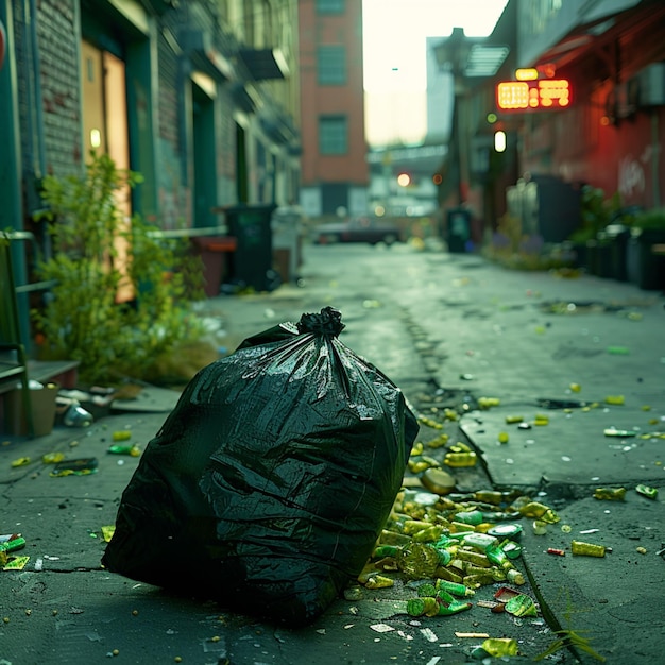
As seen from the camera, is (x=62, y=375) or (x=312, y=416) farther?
(x=62, y=375)

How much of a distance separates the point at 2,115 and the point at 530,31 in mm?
20586

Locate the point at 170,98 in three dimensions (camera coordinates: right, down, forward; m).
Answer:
(-2.13, -3.08, 11.65)

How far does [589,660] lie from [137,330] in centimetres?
450

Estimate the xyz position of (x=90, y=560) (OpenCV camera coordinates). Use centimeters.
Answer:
(-76, 71, 277)

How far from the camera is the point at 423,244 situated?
31062 mm

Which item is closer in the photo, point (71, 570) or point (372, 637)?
point (372, 637)

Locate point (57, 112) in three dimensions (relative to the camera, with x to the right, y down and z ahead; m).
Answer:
(-2.12, -1.70, 6.84)

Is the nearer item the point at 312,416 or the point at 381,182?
the point at 312,416

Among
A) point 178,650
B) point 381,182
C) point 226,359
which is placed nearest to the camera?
point 178,650

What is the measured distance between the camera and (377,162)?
66438 millimetres

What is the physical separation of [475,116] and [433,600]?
105 feet

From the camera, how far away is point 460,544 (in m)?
2.83

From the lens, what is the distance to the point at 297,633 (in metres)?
2.23

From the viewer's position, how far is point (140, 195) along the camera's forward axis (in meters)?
10.2

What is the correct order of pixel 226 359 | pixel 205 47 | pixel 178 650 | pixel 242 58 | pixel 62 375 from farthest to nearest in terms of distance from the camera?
1. pixel 242 58
2. pixel 205 47
3. pixel 62 375
4. pixel 226 359
5. pixel 178 650

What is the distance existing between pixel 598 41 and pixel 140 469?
49.8 feet

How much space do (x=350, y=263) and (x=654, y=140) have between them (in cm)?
833

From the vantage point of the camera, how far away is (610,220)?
15.4 meters

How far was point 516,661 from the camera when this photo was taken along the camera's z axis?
2.12 meters

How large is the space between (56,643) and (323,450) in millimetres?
811

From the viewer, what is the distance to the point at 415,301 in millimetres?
11133

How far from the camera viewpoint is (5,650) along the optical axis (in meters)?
2.15
